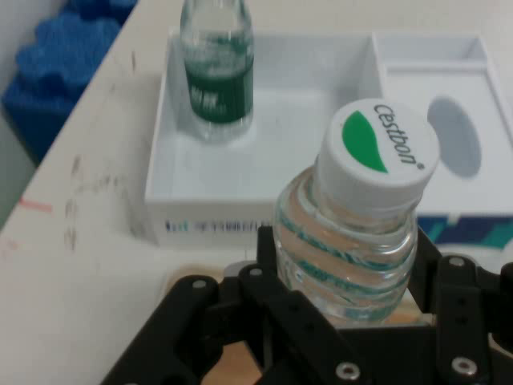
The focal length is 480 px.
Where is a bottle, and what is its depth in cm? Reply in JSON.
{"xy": [216, 32], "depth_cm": 37.0}
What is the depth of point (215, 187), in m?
0.45
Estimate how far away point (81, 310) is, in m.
0.39
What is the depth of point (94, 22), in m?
0.63
